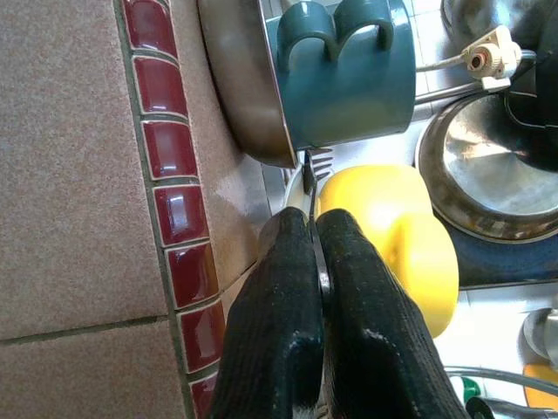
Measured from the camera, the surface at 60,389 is 11.3 centimeters away.
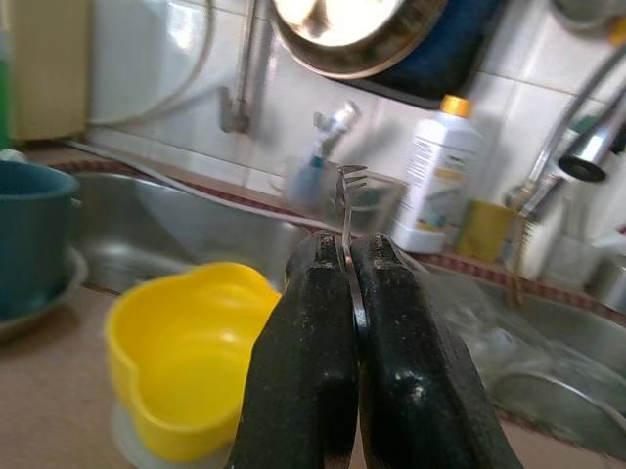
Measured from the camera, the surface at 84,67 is 66.6 centimeters away.
